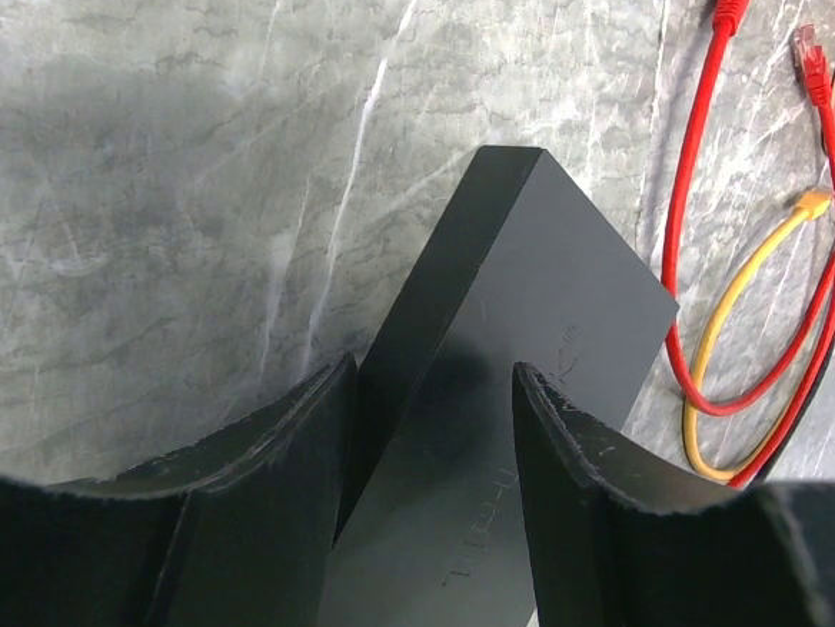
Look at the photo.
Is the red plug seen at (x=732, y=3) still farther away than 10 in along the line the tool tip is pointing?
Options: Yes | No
No
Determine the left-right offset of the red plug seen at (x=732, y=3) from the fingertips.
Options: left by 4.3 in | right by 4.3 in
right by 4.3 in
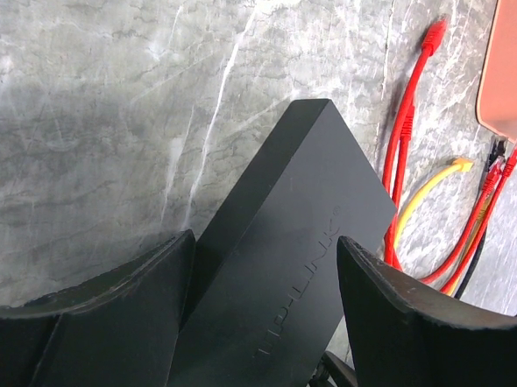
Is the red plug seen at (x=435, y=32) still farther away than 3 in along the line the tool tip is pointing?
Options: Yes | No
Yes
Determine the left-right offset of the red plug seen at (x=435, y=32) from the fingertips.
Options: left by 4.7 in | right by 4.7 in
right by 4.7 in
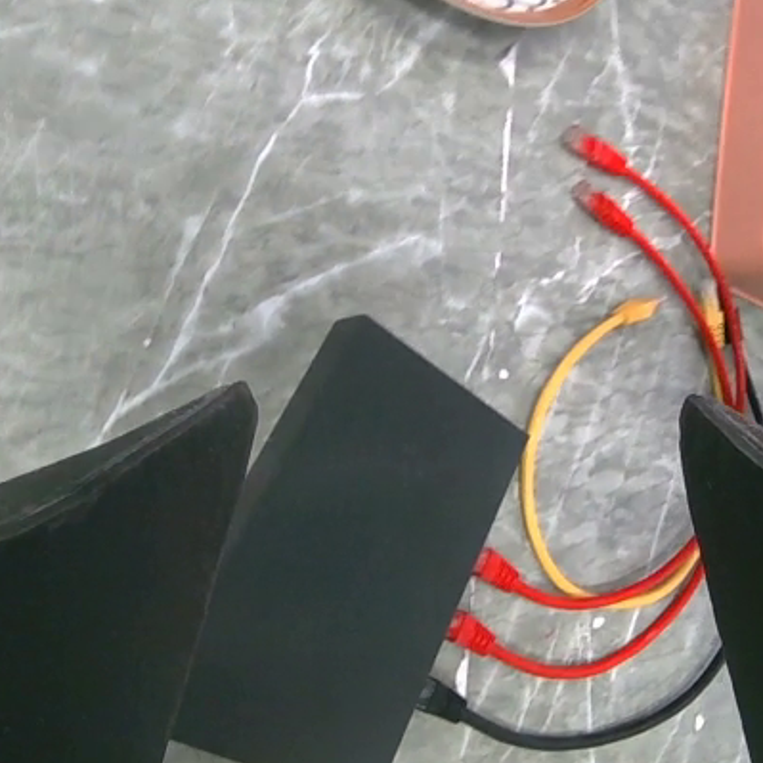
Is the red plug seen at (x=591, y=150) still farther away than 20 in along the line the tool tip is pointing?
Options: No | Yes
No
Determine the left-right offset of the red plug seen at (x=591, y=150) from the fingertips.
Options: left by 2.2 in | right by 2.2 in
right by 2.2 in
